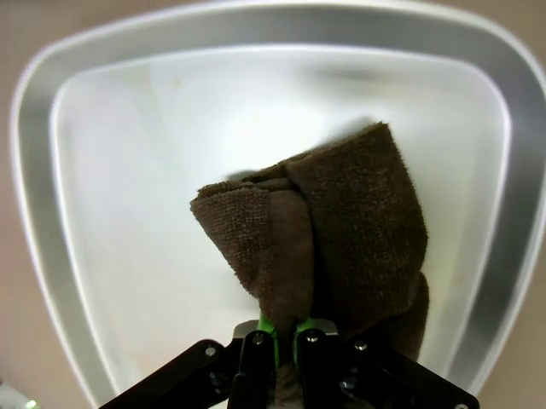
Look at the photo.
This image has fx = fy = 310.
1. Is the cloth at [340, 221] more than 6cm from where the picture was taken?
Yes
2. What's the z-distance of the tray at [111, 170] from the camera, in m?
Around 0.165m
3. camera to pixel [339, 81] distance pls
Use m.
Around 0.129m
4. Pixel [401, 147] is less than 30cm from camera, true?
Yes
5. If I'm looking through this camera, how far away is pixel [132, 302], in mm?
Around 191mm
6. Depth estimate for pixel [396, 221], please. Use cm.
Around 13.0cm
